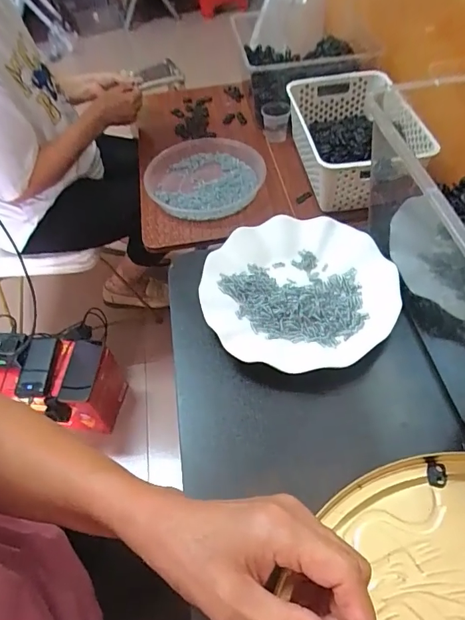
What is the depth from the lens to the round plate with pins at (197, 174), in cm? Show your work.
Opposite edges: (143, 177), (266, 177)
True span parallel to the image plane ≈ 25.3 cm
Span in pixels = 266 - 143 = 123 px
Focal length ≈ 440 px
Depth = focal length * true span / span in pixels = 440 * 25.3 / 123 = 90.5 cm
